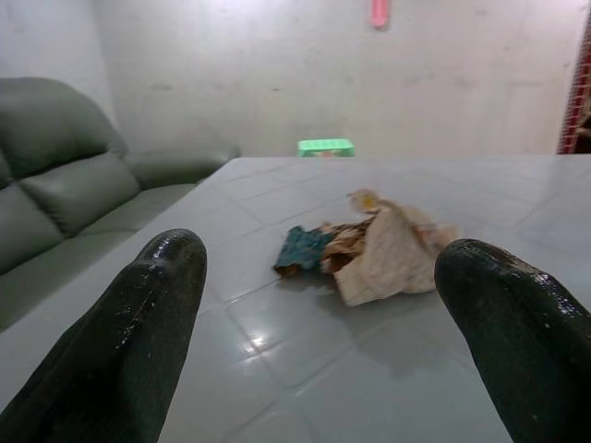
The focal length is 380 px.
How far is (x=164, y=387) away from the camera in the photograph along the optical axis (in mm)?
75

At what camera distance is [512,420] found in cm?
7.4

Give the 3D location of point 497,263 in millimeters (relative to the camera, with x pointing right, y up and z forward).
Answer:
(44, -9, 82)

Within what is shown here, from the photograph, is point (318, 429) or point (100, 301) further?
point (318, 429)

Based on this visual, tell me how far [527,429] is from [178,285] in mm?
74

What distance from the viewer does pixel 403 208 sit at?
315 mm

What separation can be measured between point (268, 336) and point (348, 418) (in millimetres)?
90

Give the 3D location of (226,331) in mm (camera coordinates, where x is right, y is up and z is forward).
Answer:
(-54, -84, 286)

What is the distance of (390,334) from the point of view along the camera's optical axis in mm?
272

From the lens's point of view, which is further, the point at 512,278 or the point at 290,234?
the point at 290,234

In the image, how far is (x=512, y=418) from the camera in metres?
0.07

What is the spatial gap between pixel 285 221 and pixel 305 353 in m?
0.26

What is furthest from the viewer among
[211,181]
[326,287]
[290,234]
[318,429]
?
[211,181]

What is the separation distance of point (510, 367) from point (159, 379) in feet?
0.23

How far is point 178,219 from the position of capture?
20.95 inches

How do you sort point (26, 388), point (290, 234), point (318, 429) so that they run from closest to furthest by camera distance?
point (26, 388) < point (318, 429) < point (290, 234)

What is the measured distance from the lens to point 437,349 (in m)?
0.25

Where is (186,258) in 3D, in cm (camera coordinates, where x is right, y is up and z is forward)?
(-2.6, -0.9, 9.0)

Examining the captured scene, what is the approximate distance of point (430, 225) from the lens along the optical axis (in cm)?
31.6

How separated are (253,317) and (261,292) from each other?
3.8cm

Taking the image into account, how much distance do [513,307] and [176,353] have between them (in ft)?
0.23

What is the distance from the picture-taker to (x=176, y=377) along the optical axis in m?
0.08

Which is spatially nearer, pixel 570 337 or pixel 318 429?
pixel 570 337
